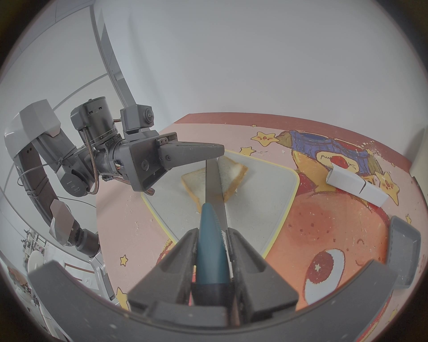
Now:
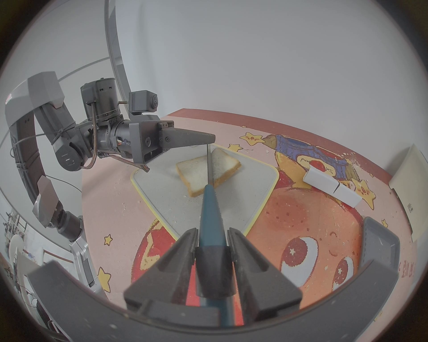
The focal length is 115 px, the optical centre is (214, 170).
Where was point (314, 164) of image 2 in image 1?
[335, 161]
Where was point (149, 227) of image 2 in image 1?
[163, 248]
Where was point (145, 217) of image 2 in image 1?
[158, 237]
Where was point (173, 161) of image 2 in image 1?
[183, 173]
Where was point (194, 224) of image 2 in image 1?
hidden
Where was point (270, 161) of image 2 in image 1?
[288, 163]
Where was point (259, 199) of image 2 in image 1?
[280, 211]
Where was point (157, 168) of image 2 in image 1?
[166, 184]
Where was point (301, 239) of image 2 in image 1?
[327, 252]
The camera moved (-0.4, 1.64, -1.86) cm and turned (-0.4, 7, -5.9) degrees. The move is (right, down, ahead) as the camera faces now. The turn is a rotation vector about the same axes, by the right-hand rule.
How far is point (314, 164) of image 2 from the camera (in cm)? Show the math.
Same point in image 1: (335, 161)
Lens distortion: too large to triangulate
Estimated depth ≈ 20.1 cm
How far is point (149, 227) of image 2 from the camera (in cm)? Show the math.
Same point in image 1: (163, 248)
Lens distortion: too large to triangulate
Estimated depth ≈ 14.5 cm
